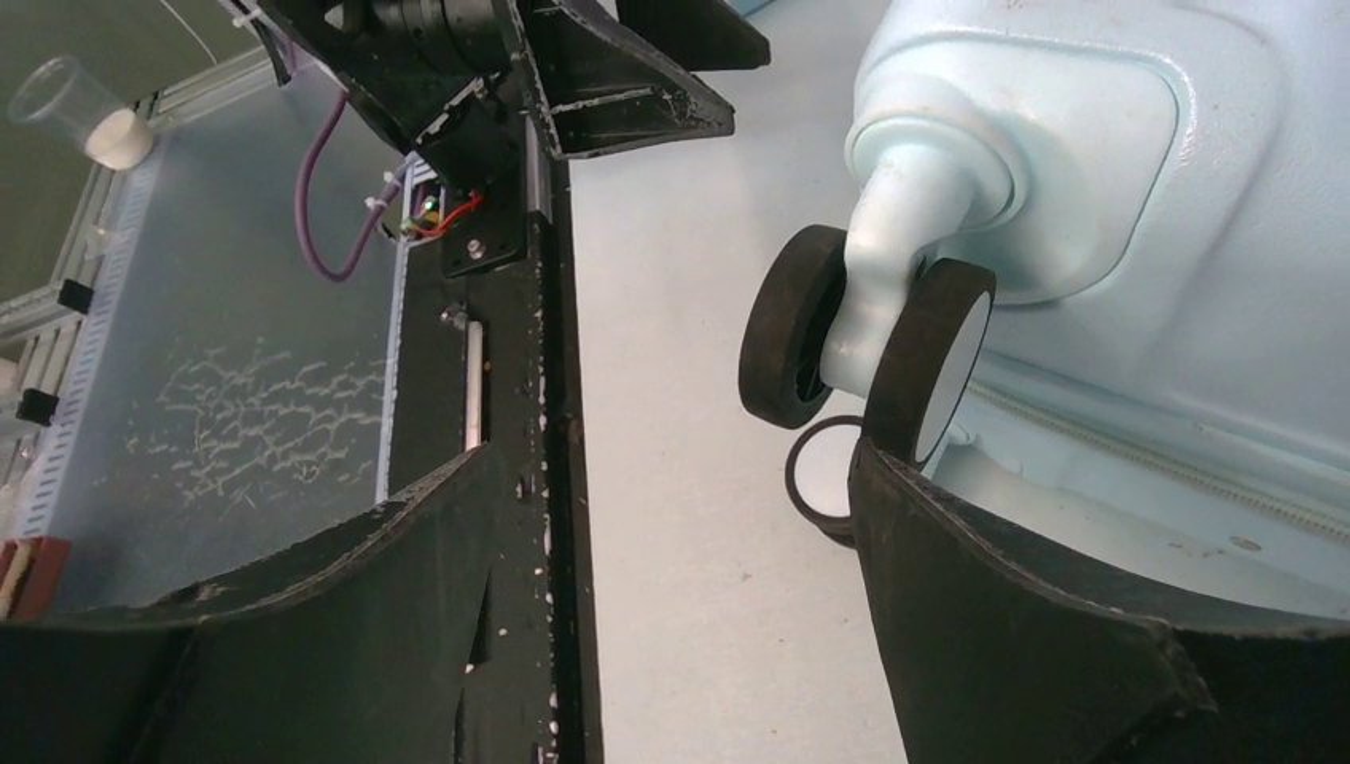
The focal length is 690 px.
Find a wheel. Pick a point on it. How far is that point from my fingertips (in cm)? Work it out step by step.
Where the fingertips would meet: pixel (673, 460), depth ≈ 14.9 cm
Wheel: pixel (785, 393), depth ≈ 17.2 cm
Forward = object depth - fingertip depth = 17.2 - 14.9 = 2.3 cm
Right of the fingertips ≈ 2.8 cm
Down from the fingertips ≈ -1.4 cm
Straight-line distance = √(forward² + right² + down²) = √(2.3² + 2.8² + (-1.4)²) = 3.9 cm
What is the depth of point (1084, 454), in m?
0.233
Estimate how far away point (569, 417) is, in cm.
44.4
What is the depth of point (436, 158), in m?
0.506
